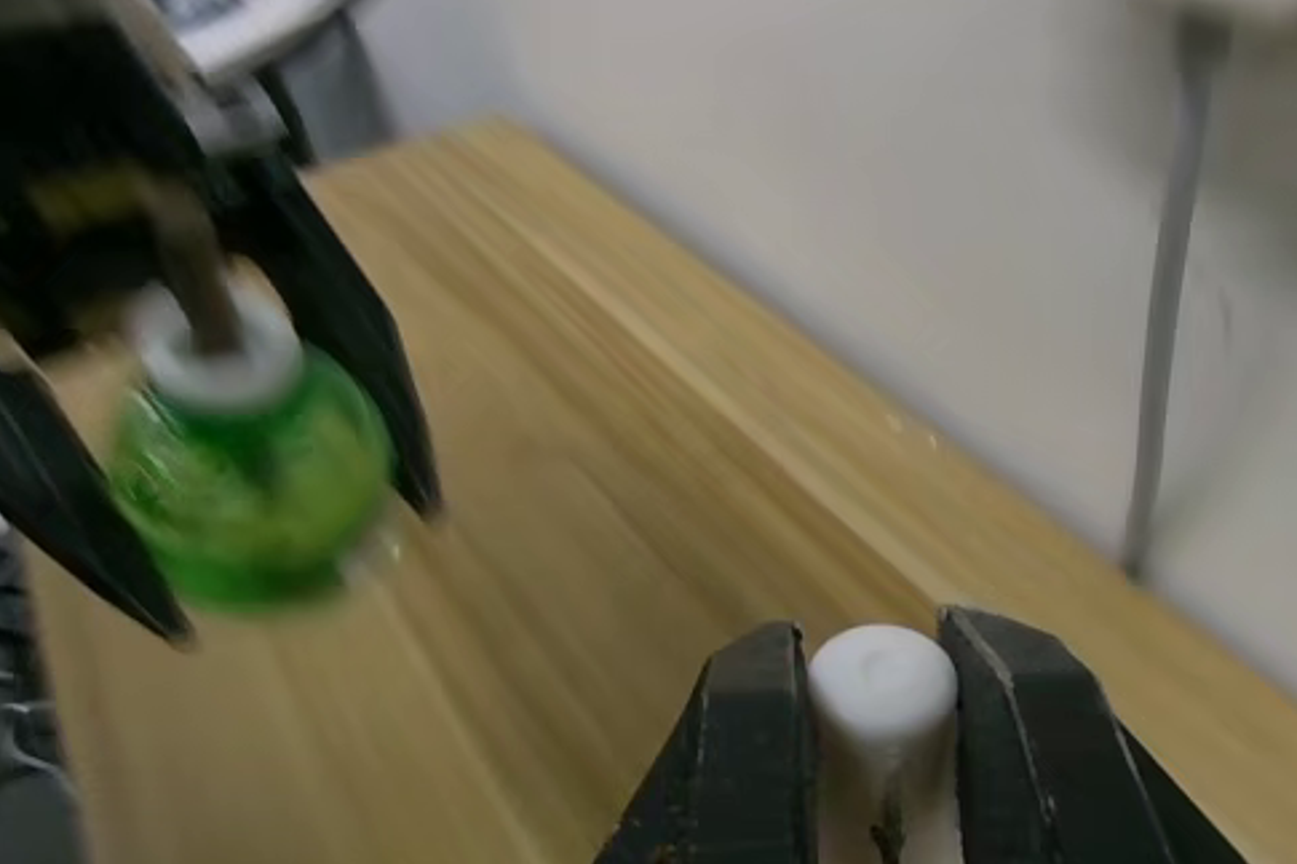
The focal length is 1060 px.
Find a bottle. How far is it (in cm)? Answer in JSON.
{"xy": [252, 456], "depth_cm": 15.8}
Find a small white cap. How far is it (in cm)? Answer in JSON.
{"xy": [244, 381], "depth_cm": 16.2}
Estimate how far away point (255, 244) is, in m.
0.185
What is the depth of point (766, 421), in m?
0.393
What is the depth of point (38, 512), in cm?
14.7
